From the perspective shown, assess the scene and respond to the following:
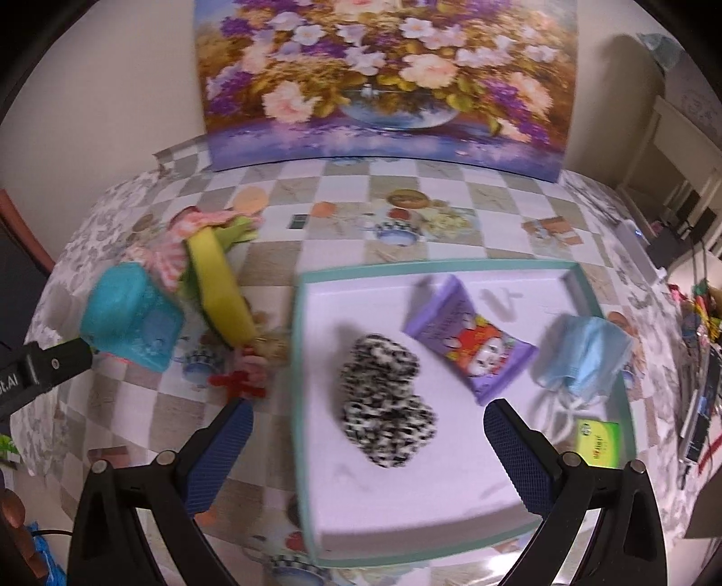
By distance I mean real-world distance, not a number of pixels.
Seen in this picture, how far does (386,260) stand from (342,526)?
24.3cm

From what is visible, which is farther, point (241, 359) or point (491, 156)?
point (491, 156)

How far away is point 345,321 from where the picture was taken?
240 millimetres

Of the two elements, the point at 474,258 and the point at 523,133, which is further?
the point at 523,133

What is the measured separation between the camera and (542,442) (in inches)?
2.69

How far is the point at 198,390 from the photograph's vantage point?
0.217 metres

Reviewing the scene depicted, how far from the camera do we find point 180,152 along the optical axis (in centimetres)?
38.5

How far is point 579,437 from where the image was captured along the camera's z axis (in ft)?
0.526

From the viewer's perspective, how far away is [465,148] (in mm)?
340

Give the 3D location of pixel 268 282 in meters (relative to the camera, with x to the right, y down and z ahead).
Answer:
(-0.099, -0.036, 0.267)

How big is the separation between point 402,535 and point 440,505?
1.44 inches

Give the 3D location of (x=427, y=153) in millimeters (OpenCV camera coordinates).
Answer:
(91, -244, 355)

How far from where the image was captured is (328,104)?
1.009 feet

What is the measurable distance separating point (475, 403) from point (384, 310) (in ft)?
0.365

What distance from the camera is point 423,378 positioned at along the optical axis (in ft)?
0.708

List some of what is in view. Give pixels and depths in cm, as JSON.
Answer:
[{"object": "leopard scrunchie", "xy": [383, 401], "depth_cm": 18.3}, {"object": "blue face mask", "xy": [586, 356], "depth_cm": 18.4}, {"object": "purple snack packet", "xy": [469, 345], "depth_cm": 19.2}, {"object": "teal-rimmed tray", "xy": [299, 361], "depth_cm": 20.1}]

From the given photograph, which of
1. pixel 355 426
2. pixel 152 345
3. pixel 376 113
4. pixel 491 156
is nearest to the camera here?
pixel 355 426

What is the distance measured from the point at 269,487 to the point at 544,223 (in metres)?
0.427
